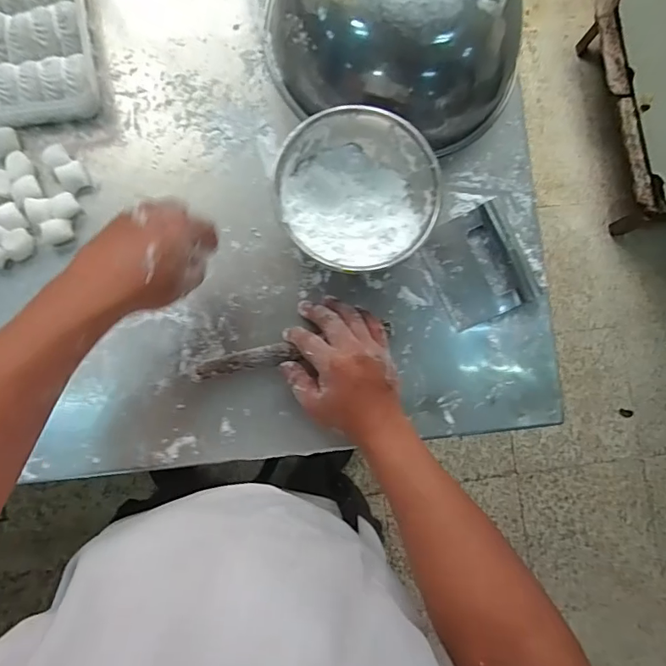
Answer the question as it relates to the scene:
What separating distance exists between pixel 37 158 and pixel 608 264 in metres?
1.58

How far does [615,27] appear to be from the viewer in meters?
1.45

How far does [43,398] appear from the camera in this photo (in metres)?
0.33

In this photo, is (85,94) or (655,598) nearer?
(85,94)

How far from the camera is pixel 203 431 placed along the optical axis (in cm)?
52.9

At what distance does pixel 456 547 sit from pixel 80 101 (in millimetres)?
580

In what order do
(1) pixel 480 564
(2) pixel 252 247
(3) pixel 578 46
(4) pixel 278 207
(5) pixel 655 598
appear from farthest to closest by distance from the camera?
(3) pixel 578 46 > (5) pixel 655 598 > (2) pixel 252 247 > (4) pixel 278 207 > (1) pixel 480 564

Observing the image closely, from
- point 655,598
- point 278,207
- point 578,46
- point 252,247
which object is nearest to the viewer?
point 278,207

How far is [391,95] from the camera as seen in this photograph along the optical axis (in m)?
0.51

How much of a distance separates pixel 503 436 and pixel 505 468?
0.316ft

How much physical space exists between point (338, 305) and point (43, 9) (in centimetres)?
45.2

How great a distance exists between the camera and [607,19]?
147.0 centimetres

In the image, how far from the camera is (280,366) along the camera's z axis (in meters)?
0.53

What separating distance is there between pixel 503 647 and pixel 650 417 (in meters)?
1.43

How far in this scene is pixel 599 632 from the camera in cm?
140.5

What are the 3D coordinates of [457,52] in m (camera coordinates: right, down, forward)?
(0.139, -0.313, 0.541)

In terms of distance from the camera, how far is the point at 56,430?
510 millimetres

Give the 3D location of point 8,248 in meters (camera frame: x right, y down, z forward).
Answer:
(-0.342, -0.089, 0.510)

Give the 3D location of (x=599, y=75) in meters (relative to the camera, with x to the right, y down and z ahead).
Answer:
(0.858, -0.828, 1.561)

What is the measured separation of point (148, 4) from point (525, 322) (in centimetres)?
57.8

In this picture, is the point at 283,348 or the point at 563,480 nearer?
the point at 283,348

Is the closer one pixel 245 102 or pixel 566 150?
pixel 245 102

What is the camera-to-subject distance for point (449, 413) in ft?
1.82
